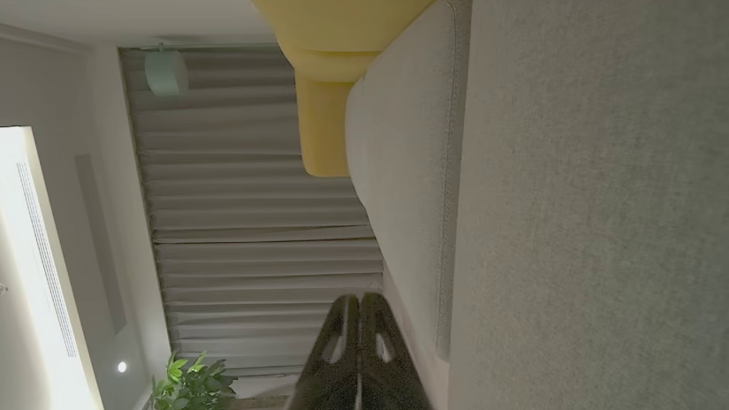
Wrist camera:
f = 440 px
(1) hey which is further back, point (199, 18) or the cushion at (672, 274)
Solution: point (199, 18)
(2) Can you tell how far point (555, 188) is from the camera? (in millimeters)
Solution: 221 mm
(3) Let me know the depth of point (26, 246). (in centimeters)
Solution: 264.5 cm
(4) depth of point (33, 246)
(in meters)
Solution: 2.707 m
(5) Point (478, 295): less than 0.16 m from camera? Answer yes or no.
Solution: no
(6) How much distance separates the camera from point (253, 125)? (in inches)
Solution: 145.1 in
